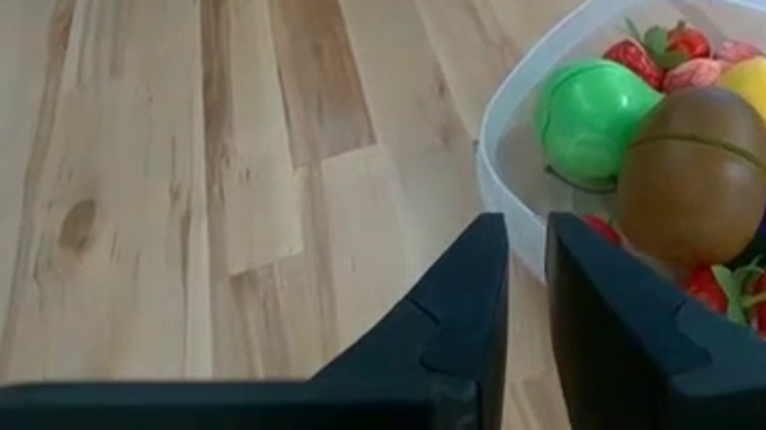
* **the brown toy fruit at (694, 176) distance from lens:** 22cm
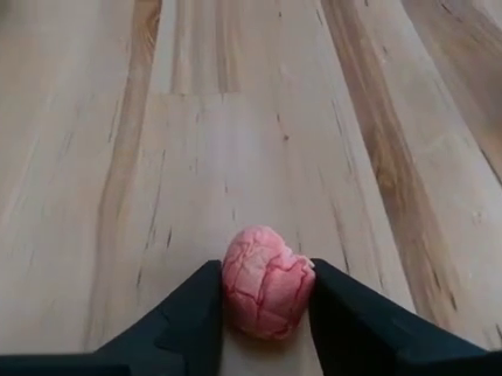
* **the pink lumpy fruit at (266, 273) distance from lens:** 9cm
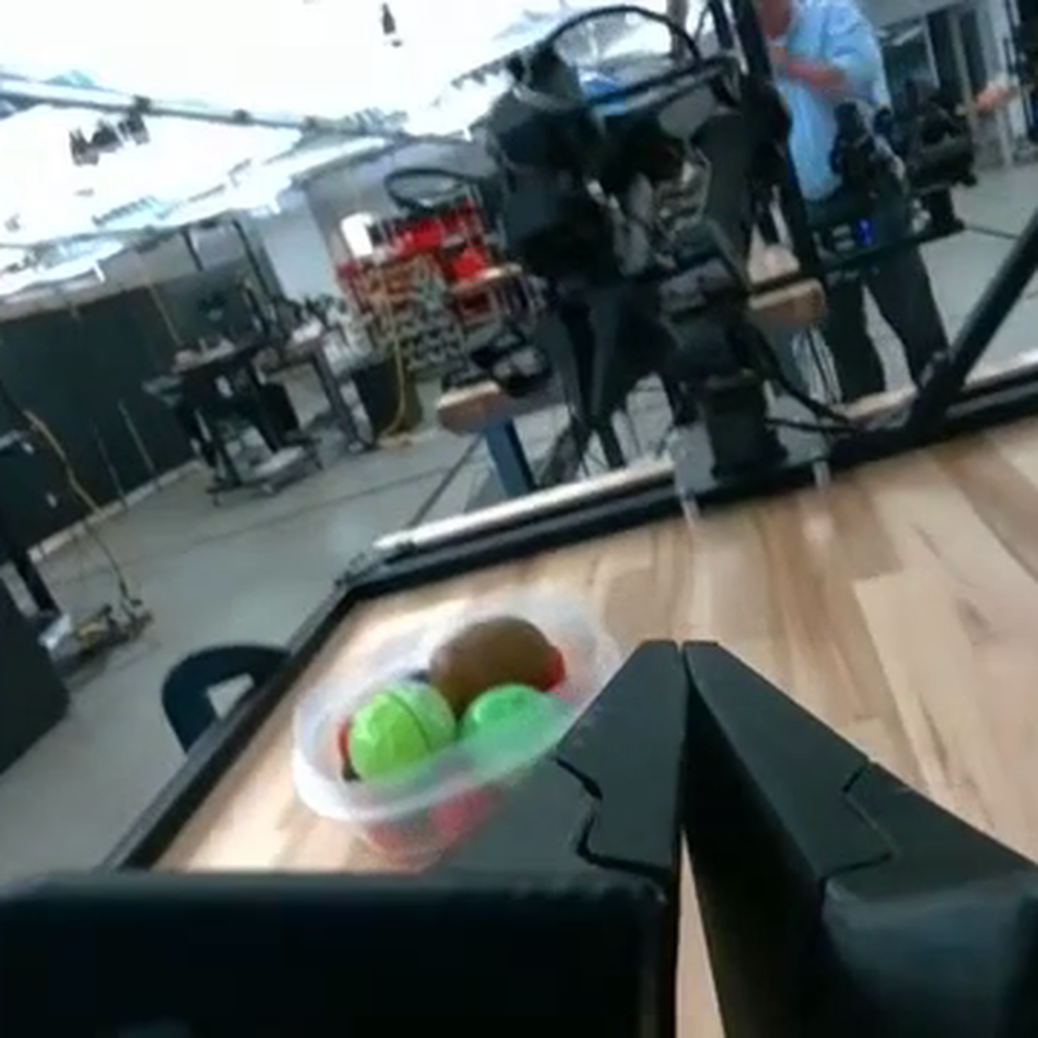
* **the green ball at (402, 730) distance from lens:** 44cm
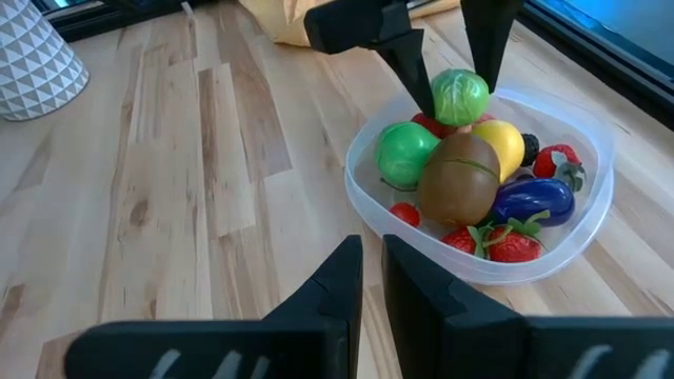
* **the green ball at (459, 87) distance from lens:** 25cm
